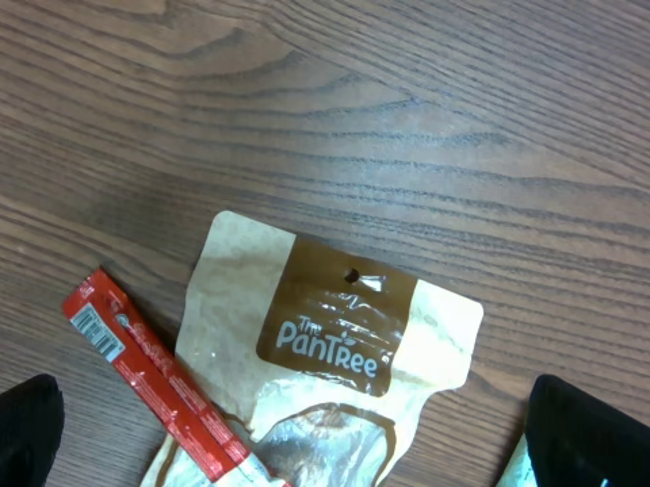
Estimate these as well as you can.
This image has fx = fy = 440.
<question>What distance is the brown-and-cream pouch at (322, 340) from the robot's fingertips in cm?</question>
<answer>The gap is 12.7 cm.</answer>
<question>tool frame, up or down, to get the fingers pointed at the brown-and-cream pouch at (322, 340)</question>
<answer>Go down.</answer>
